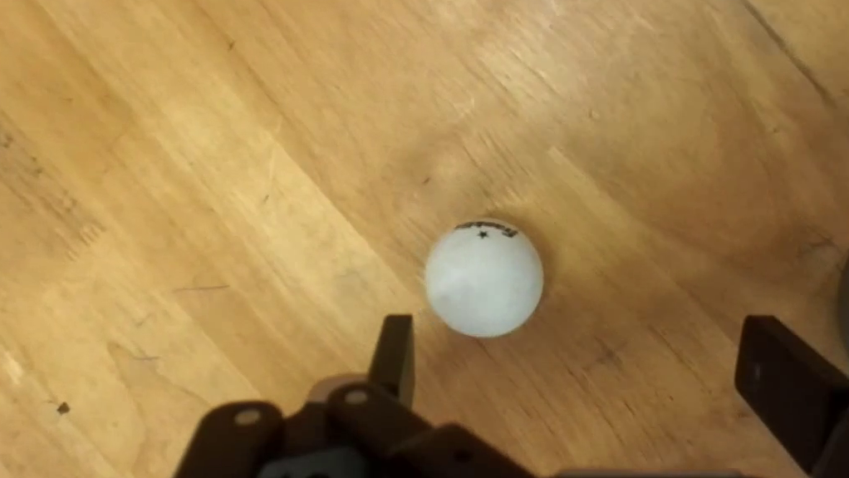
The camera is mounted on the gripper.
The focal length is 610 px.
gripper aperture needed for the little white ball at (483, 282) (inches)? 1.5
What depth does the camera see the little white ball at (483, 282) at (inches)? 7.5
